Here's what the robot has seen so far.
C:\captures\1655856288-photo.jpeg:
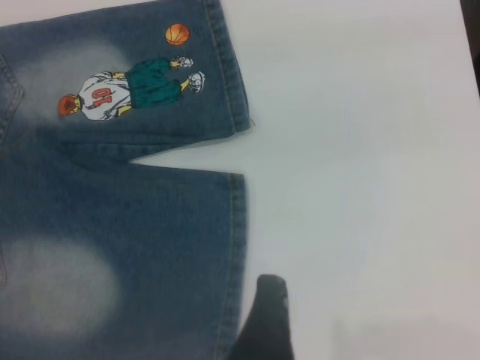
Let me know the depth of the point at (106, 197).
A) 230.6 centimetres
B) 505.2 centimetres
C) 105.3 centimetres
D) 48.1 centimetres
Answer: D
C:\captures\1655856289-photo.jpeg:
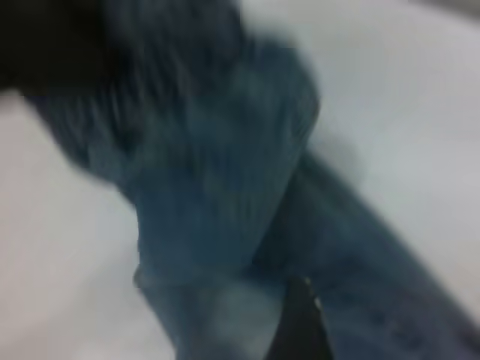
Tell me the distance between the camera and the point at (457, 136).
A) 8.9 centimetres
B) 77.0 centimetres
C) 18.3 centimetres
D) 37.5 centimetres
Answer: D
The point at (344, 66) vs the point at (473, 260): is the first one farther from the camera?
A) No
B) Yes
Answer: B
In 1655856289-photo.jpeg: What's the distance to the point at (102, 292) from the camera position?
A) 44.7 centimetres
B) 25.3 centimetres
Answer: A
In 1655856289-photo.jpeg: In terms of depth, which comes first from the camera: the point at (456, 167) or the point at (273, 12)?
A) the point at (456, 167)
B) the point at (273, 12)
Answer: A
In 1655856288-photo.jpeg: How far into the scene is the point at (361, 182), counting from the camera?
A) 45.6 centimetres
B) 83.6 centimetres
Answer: A
